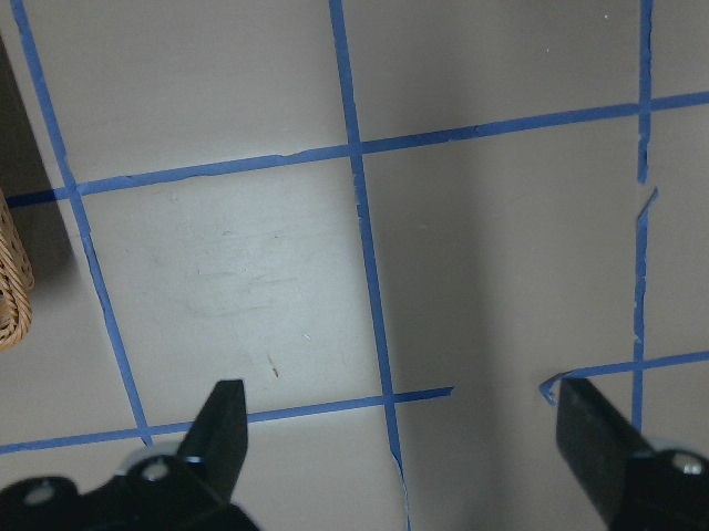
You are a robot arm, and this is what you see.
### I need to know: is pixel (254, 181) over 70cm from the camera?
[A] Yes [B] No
[B] No

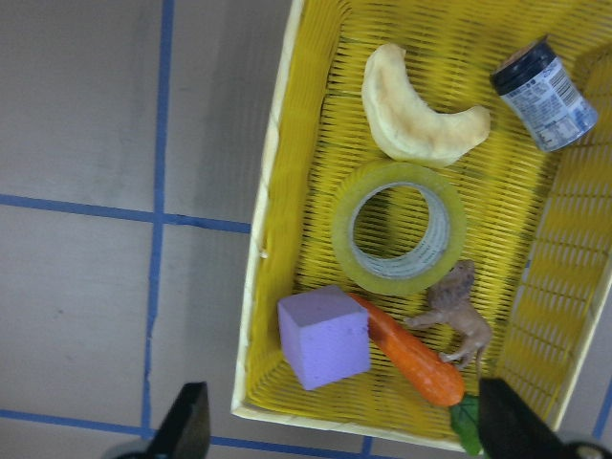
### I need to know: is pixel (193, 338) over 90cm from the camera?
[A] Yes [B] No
[B] No

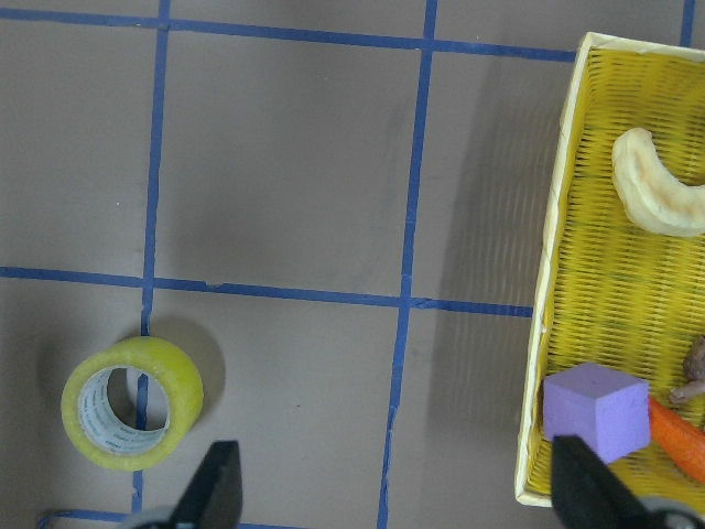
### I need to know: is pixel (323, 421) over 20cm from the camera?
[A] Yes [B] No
[A] Yes

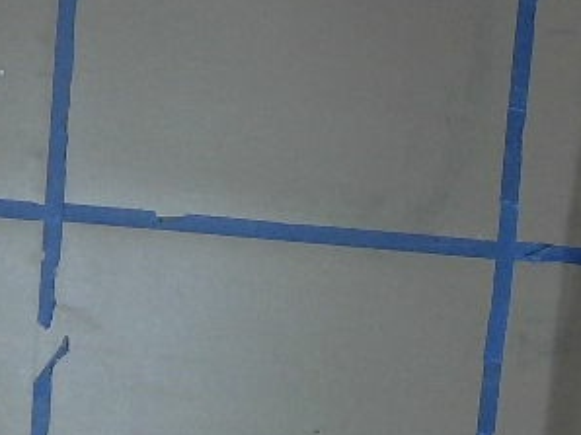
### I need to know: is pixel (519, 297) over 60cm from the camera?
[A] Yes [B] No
[B] No

